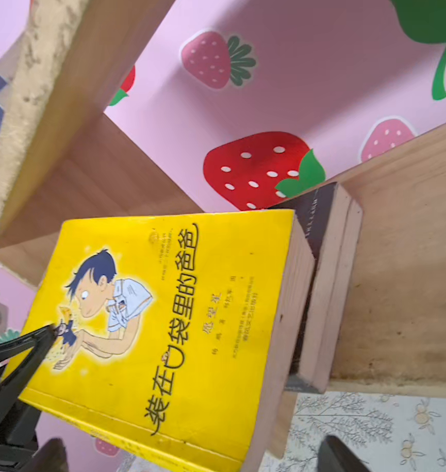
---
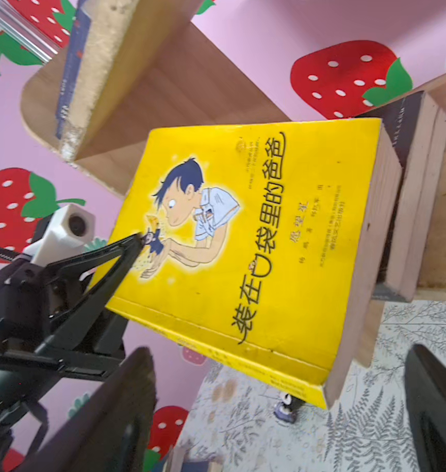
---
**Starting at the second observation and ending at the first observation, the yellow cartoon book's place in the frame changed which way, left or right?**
Left.

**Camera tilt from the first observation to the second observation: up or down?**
Down.

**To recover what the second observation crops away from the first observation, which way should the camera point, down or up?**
Up.

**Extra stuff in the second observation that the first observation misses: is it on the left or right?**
Left.

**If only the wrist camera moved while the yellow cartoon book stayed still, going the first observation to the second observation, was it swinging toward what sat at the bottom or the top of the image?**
The bottom.

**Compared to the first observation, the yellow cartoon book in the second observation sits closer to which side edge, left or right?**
Right.

